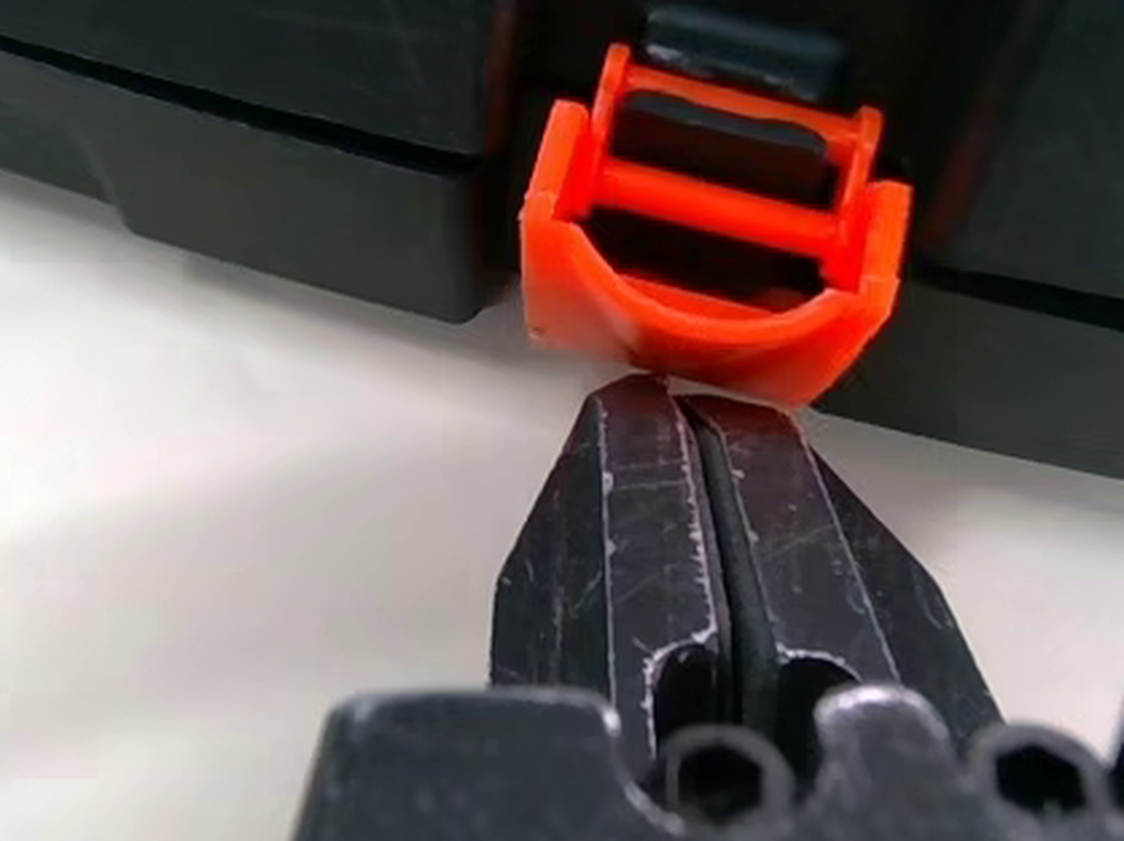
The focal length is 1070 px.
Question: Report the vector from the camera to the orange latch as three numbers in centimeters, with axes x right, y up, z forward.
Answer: (0.5, 1.0, 8.7)

